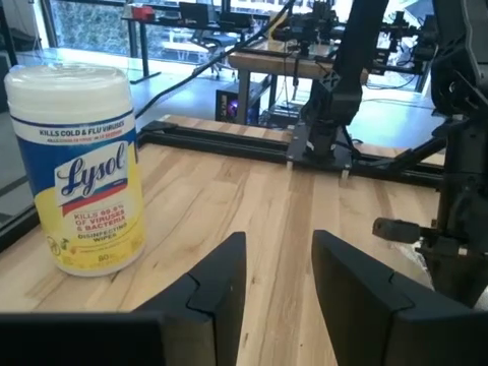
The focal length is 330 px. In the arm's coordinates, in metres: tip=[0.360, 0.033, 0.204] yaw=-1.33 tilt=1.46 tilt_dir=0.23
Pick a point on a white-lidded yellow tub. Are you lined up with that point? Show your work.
White-lidded yellow tub: at (77, 174)
Going straight down, the gripper lands: below the picture
Offset right in the picture ~ -0.166 m
Offset up in the picture ~ 0.186 m
Picture right, in the arm's axes = (cos(yaw), sin(yaw)) = (cos(-1.33), sin(-1.33)) = (0.238, -0.971)
Picture up, in the arm's axes = (-sin(yaw), cos(yaw)) = (0.971, 0.238)
Move = offset right * picture right + offset up * picture up = -0.166 * (0.238, -0.971) + 0.186 * (0.971, 0.238) = (0.141, 0.205) m
New position = tip + move = (0.360, 0.033) + (0.141, 0.205) = (0.501, 0.238) m
Length of the move = sqrt(0.141**2 + 0.205**2) = 0.249 m
Lined up (within 0.02 m)? 0.249 >= 0.02, so no
